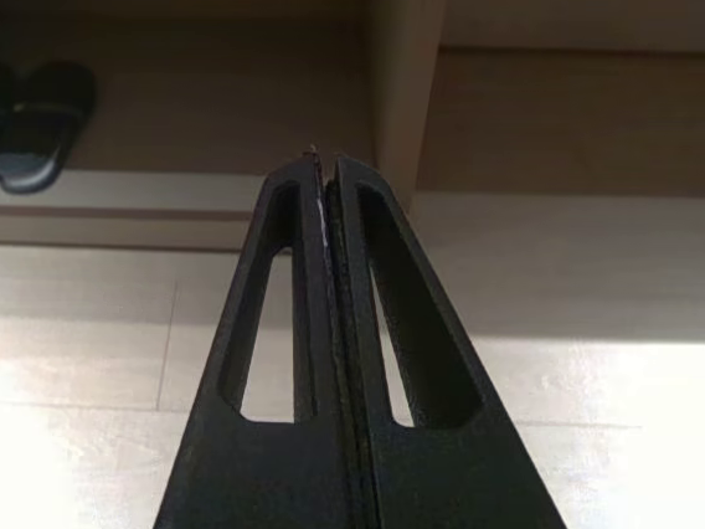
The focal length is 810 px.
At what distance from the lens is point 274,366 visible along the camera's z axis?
908mm

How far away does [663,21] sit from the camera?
146.6 cm

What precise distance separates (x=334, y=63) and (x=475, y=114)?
0.813 ft

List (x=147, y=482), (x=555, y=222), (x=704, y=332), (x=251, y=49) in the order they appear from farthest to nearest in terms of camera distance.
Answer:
(x=251, y=49) → (x=555, y=222) → (x=704, y=332) → (x=147, y=482)

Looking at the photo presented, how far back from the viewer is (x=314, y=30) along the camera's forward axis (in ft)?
4.447

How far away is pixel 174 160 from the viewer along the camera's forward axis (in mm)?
1109

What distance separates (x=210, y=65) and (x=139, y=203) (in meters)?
0.335

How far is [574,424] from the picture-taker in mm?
959

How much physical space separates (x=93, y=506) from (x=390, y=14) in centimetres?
66.9

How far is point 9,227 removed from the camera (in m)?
1.046

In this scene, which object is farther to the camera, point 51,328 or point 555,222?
point 555,222

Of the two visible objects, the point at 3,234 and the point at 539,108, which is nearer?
the point at 3,234

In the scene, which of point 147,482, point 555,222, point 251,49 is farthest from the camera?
point 251,49

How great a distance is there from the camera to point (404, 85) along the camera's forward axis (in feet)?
3.033

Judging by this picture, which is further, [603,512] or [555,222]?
[555,222]

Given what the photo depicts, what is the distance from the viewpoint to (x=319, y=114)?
3.940ft

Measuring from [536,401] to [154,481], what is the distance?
0.443 meters

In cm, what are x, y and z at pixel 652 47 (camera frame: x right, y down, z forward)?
(53.0, -39.1, 150.1)

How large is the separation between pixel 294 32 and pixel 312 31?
0.096 ft

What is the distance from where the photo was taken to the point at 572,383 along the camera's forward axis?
3.276ft

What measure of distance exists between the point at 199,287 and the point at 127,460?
0.264 metres

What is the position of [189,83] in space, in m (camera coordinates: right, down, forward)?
(-0.256, -0.283, 1.231)

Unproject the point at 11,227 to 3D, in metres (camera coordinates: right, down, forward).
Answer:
(-0.461, -0.050, 1.047)
